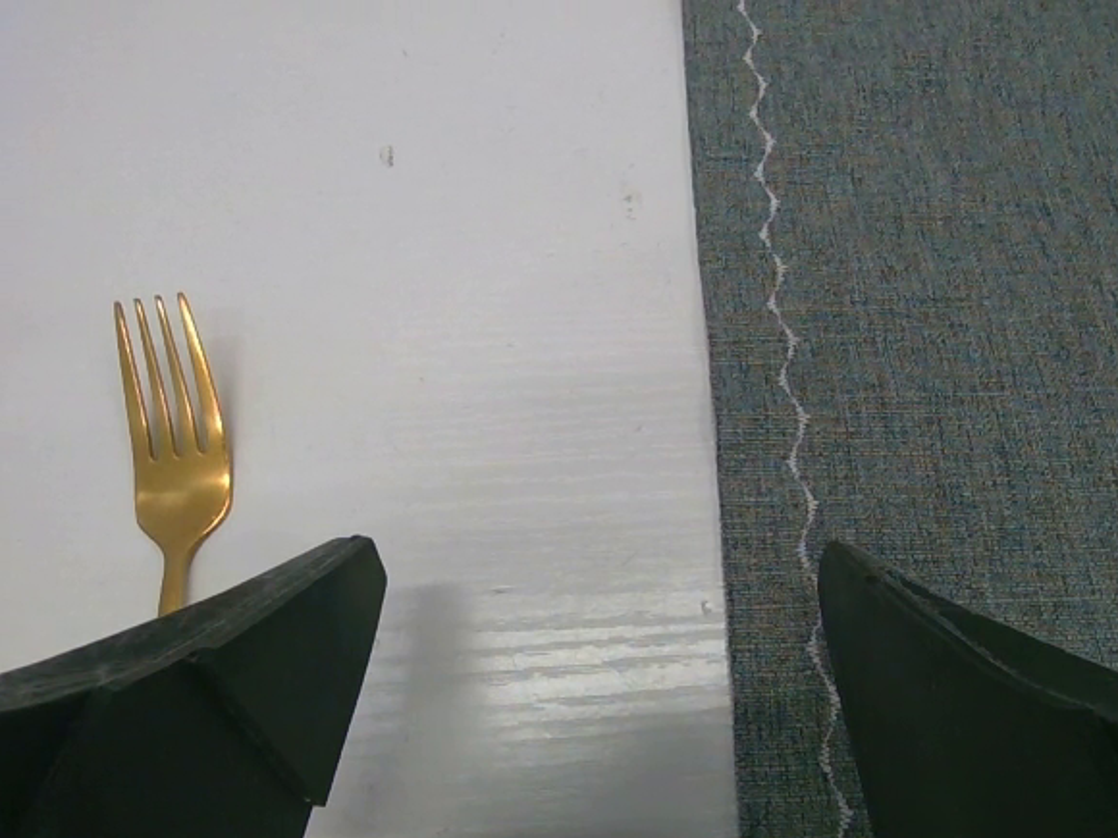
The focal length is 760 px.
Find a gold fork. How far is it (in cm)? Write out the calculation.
Position in the image: (184, 472)
Edge pixels: (134, 458), (228, 448)
Apparent span = sqrt((228 - 134)**2 + (458 - 448)**2) = 95 px
Physical span ~ 2.3 cm
Distance from the camera = focal length * physical span / apparent span = 760 * 2.3 / 95 = 18.4 cm
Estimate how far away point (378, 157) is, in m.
0.225
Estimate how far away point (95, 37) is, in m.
0.247
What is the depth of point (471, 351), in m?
0.202
